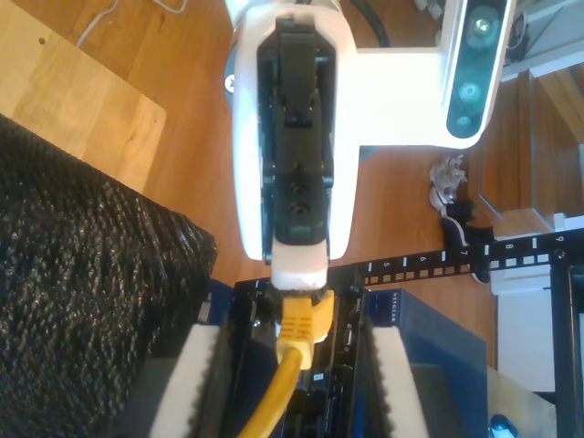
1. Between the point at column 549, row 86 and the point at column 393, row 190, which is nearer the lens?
the point at column 393, row 190
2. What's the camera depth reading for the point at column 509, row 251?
around 0.528 m
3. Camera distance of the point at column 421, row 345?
around 0.585 m
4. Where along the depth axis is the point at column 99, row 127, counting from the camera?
around 0.695 m
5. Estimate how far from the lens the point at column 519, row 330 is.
around 3.172 m
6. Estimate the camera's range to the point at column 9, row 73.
around 0.627 m
